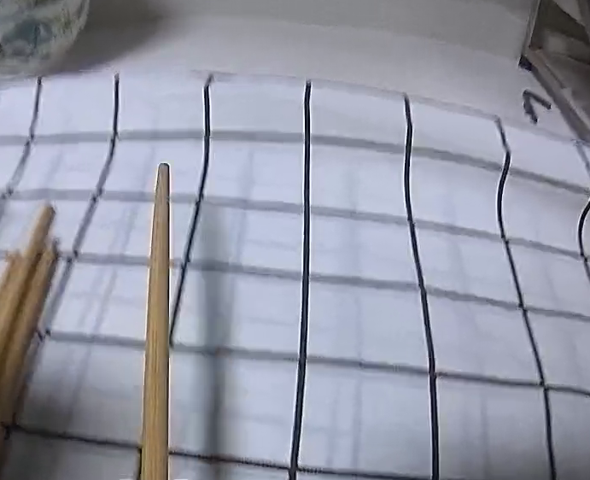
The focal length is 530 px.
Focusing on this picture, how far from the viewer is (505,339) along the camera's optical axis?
19.3 cm

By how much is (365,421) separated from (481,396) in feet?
0.152

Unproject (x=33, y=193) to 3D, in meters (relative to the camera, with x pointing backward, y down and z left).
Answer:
(-0.227, -0.027, 0.120)

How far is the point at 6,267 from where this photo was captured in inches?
7.60

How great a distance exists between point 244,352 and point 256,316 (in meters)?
0.016

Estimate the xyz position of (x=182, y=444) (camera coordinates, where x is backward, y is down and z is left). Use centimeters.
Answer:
(-15.0, 6.3, 3.4)

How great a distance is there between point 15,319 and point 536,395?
7.78 inches

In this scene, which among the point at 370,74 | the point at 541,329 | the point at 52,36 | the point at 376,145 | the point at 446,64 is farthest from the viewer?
the point at 446,64

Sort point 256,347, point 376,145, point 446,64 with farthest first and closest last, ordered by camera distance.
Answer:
point 446,64
point 376,145
point 256,347

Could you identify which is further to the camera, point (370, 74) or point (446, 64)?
point (446, 64)

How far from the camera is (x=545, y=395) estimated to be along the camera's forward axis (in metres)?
0.178

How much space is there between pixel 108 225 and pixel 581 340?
0.208 meters

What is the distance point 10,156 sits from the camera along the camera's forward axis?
0.243m

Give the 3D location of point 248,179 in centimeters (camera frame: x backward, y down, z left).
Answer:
(-24.1, -2.8, 2.1)

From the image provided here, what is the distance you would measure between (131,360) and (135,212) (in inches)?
3.00

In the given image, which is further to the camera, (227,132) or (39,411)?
(227,132)

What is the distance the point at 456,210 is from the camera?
0.790ft

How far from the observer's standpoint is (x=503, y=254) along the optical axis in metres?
0.228

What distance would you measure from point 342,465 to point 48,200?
6.79 inches

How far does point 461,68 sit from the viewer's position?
0.372 metres

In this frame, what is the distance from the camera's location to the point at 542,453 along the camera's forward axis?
161 mm

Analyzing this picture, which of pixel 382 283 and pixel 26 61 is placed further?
pixel 26 61

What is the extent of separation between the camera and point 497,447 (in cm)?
16.1
